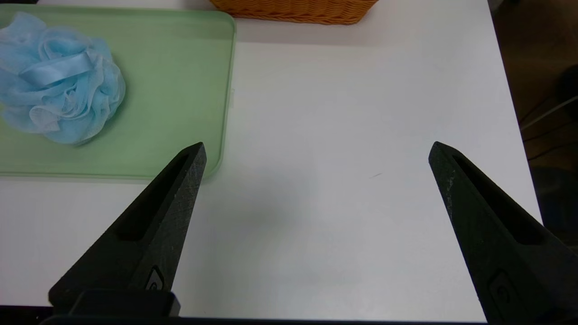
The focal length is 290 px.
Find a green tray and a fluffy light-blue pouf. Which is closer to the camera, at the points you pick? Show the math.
Green tray: at (180, 90), depth ≈ 40.7 cm
Fluffy light-blue pouf: at (53, 85), depth ≈ 29.6 cm
Comparison: 29.6 < 40.7
Answer: fluffy light-blue pouf
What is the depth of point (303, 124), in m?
0.40
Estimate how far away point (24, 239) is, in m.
0.34
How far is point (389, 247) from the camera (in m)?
0.35
